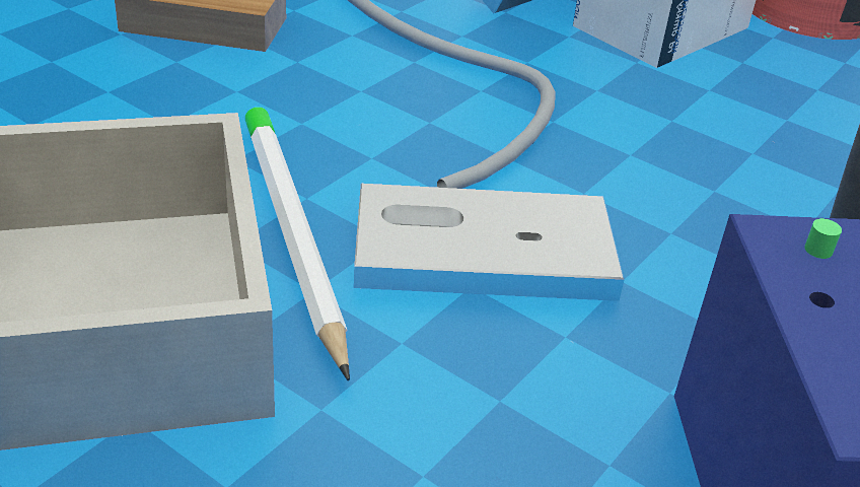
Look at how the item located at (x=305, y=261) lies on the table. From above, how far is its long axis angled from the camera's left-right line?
72°.
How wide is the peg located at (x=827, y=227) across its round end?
6 millimeters.
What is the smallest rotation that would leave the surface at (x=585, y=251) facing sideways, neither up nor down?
90°.
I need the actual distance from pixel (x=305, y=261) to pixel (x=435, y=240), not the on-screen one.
41 millimeters.
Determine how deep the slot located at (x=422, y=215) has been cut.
8 millimeters.
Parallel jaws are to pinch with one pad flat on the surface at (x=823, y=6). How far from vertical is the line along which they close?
88°.
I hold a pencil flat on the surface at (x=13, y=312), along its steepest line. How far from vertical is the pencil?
90°.
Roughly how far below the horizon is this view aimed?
37°.
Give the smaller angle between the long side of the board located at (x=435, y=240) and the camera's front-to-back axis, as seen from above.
86°.
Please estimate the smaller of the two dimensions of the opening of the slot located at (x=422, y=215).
11 millimeters.
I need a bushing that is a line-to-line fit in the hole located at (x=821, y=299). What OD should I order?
5 millimeters.
